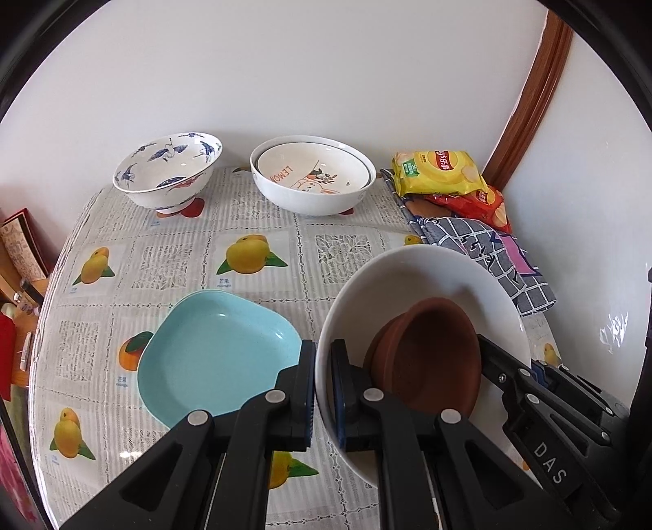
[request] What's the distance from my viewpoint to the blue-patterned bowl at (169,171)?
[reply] Somewhere near 0.35 m.
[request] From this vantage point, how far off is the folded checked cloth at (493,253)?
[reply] 0.37 m or so.
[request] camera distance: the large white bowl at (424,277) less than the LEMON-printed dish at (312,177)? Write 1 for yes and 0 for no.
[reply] 1
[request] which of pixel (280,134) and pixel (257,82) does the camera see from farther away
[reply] I'd go with pixel (280,134).
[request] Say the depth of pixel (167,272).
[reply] I'd estimate 0.28 m.
